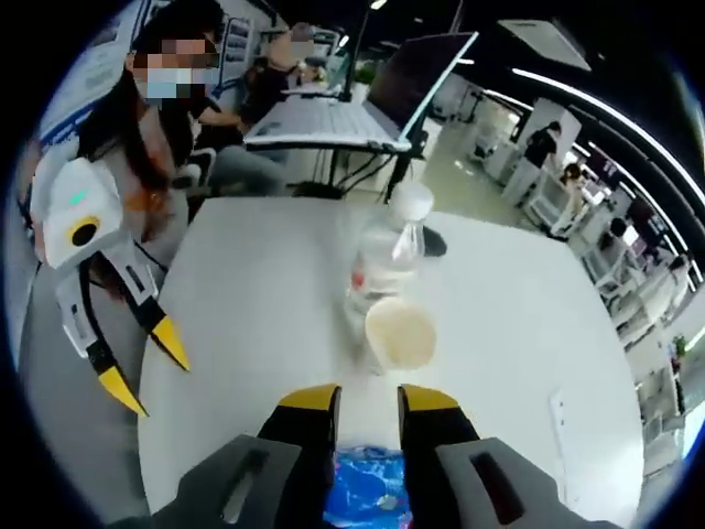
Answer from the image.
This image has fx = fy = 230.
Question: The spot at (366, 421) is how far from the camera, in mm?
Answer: 209 millimeters

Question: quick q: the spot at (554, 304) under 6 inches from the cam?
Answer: no

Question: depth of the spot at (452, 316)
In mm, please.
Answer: 324 millimeters

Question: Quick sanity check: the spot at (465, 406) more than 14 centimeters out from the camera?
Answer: yes

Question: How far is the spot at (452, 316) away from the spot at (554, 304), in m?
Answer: 0.330 meters

